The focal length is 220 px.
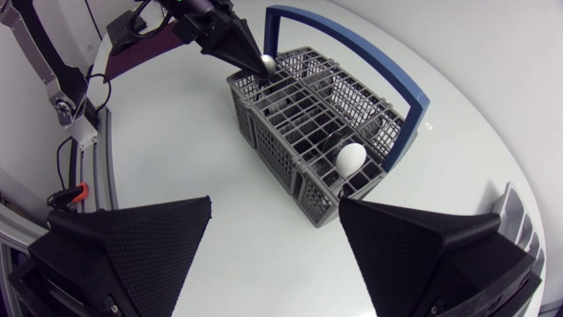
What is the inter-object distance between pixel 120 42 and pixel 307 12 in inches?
29.23

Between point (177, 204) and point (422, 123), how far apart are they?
1.574ft

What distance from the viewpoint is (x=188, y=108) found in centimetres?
40.2

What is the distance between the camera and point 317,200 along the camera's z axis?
0.745 ft

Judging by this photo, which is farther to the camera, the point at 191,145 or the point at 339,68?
the point at 191,145

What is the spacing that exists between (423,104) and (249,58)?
0.603 ft

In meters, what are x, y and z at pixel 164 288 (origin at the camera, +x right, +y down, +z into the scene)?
(-0.039, 0.045, 0.056)

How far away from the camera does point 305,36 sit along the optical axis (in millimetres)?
551

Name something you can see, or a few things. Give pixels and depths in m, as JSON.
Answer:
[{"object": "metal spoon", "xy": [266, 61], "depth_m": 0.241}, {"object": "white spoon", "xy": [351, 158], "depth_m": 0.183}, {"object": "basket", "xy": [305, 129], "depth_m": 0.233}]

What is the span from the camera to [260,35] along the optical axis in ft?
1.805

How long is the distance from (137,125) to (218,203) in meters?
0.256

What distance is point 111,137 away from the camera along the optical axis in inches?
14.10

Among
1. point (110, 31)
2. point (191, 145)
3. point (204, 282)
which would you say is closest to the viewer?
point (204, 282)

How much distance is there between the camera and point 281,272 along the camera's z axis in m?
0.260

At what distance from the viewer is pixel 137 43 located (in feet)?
1.862

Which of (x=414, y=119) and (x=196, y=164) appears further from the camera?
(x=196, y=164)

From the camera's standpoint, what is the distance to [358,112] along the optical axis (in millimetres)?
264

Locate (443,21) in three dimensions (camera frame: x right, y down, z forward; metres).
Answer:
(0.481, -0.391, 0.405)
